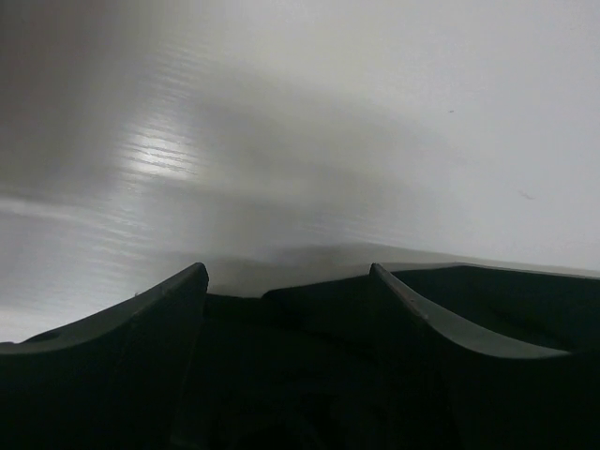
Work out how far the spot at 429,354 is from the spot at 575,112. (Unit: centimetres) Best guess: 23.8 cm.
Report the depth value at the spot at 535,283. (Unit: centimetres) About 24.4 cm.
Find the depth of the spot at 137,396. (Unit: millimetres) Depth: 87 mm.
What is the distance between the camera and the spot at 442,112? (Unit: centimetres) The spot at 442,112 sits about 21.3 cm away.
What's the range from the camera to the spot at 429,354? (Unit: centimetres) It's 7.7 cm away.
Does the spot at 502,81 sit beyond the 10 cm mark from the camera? yes
